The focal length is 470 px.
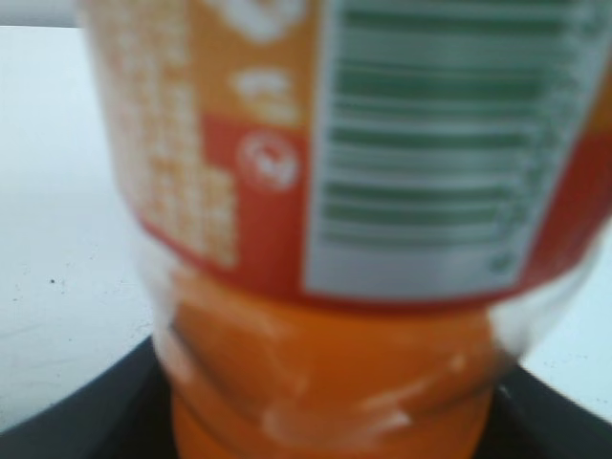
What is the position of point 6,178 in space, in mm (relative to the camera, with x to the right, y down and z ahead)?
(-136, -16, 215)

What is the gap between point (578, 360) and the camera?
0.487 ft

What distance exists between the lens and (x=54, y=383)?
0.135 meters

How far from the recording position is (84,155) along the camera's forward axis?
0.765 feet

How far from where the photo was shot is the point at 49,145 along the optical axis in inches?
9.39

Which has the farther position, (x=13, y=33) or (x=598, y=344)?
(x=13, y=33)

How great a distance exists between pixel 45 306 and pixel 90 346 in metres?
0.026

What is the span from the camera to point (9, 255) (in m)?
0.176

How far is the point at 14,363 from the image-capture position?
0.458 feet

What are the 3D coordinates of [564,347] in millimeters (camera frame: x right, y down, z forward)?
(83, 43, 152)

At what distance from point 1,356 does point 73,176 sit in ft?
0.327

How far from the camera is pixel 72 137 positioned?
9.67 inches

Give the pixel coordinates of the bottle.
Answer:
[326, 238]

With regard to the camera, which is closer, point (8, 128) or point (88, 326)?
point (88, 326)

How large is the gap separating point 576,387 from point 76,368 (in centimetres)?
14.7

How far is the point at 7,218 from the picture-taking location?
0.193 metres

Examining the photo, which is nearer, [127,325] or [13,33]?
[127,325]
